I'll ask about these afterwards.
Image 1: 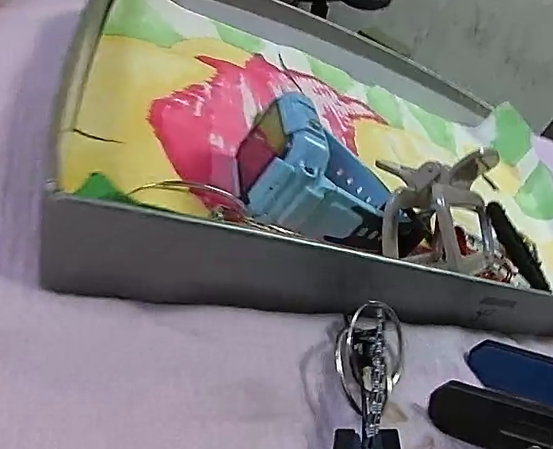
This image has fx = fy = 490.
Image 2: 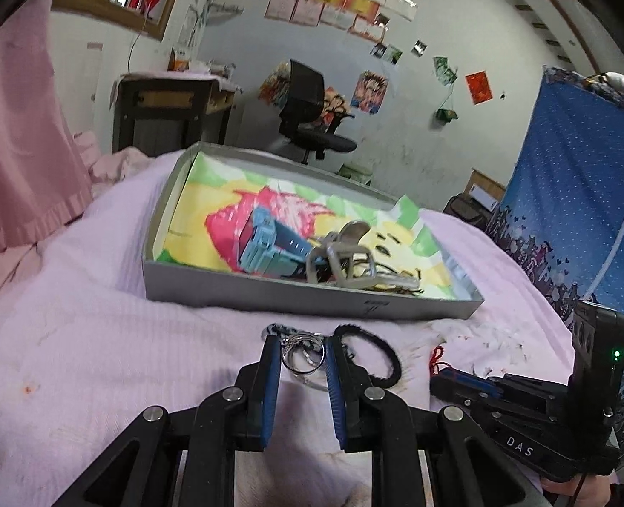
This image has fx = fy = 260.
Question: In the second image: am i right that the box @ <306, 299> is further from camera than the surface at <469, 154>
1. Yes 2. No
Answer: 2. No

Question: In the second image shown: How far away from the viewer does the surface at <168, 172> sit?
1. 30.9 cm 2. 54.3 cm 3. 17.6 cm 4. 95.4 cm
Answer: 1. 30.9 cm

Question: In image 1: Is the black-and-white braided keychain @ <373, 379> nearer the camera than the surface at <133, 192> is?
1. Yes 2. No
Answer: 1. Yes

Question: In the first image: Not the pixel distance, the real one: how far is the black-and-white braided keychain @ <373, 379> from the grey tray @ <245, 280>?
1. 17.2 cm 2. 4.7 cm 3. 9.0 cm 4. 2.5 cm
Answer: 2. 4.7 cm

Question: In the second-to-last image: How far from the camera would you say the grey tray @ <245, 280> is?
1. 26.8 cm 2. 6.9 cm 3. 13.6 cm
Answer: 3. 13.6 cm

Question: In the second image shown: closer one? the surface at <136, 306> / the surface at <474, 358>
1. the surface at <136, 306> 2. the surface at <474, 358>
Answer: 1. the surface at <136, 306>

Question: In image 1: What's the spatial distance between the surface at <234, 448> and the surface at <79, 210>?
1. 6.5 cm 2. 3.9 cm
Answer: 1. 6.5 cm

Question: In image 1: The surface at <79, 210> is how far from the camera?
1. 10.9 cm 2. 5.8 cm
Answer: 1. 10.9 cm

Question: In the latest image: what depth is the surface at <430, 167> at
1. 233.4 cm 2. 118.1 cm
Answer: 1. 233.4 cm

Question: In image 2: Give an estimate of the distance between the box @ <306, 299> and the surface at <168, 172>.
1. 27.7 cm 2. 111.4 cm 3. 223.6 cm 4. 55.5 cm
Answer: 1. 27.7 cm

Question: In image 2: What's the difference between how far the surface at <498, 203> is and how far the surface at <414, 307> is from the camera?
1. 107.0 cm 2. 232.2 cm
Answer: 1. 107.0 cm

